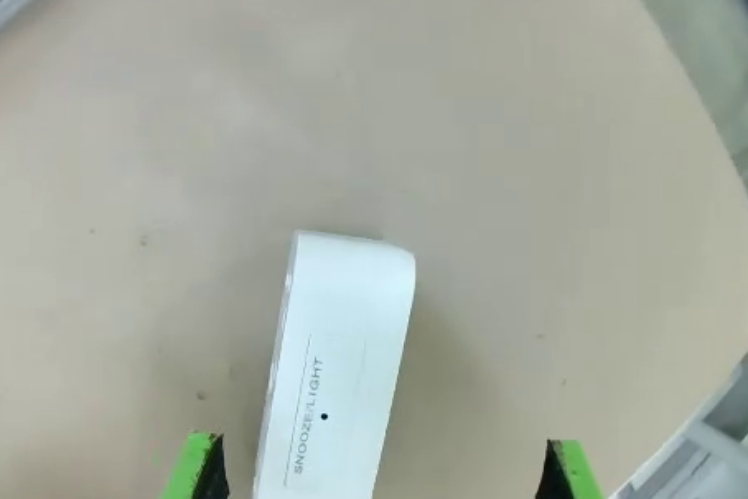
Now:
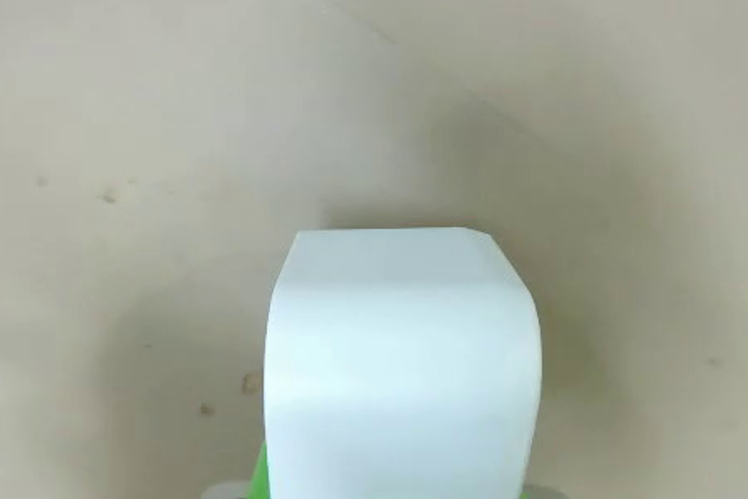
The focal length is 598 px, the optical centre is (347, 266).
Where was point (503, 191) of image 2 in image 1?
[395, 231]
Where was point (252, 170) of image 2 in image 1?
[244, 222]
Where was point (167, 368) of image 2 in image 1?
[175, 365]
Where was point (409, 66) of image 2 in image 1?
[339, 158]
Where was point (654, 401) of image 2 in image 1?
[507, 366]
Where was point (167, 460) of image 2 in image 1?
[168, 444]
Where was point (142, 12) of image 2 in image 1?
[176, 119]
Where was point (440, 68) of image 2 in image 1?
[357, 159]
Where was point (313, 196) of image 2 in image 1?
[282, 238]
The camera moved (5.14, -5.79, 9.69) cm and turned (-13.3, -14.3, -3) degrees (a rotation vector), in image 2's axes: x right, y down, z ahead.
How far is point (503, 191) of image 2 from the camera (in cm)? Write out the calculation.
In image 1: (395, 231)
Lens distortion: small
Without the rotation = (395, 231) rotated by (13.3, 14.3, 3) degrees = (564, 87)
Parallax in y = 87 - 191 = -104 px
Pixels from centre = 87 - 266 = -179 px
Depth = (focal length * move down - pixels from centre * move ahead) / parallax = (598 * (-5.79) - (-179) * 9.69) / (-104) = (-3462.42 - (-1734.51)) / (-104) = -1727.91 / (-104) = 16.6 cm
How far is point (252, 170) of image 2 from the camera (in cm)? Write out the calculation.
In image 1: (244, 222)
Lens distortion: small
Without the rotation = (244, 222) rotated by (13.3, 14.3, 3) degrees = (400, 76)
Parallax in x = 400 - 252 = 148 px
Pixels from centre = 400 - 347 = 53 px
Depth = (focal length * move right - pixels from centre * move ahead) / parallax = (598 * 5.14 - 53 * 9.69) / 148 = (3073.72 - 513.57) / 148 = 2560.15 / 148 = 17.3 cm
